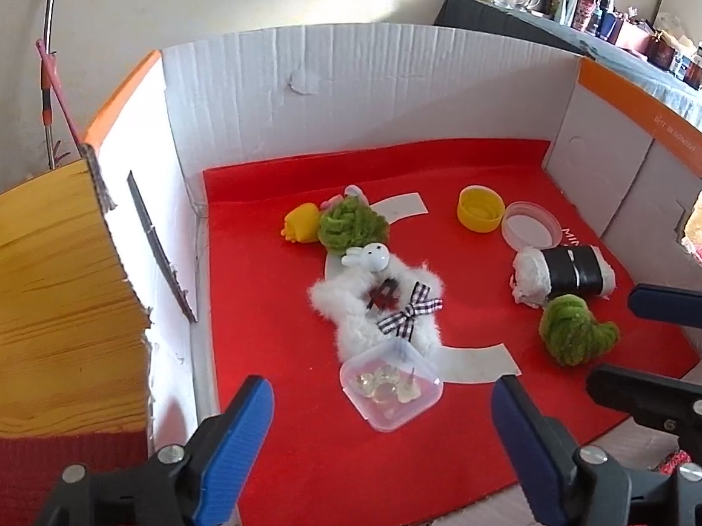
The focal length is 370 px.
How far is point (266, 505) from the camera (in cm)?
11.5
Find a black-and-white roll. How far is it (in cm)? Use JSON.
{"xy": [561, 272], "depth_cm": 18.3}
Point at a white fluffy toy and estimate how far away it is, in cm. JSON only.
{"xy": [380, 299], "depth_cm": 17.2}
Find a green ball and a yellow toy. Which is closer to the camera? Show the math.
Green ball: pixel (578, 327), depth ≈ 15.7 cm
Yellow toy: pixel (300, 223), depth ≈ 19.4 cm
Depths: 15.7 < 19.4
Closer: green ball
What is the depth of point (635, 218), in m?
0.207
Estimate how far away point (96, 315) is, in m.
0.166
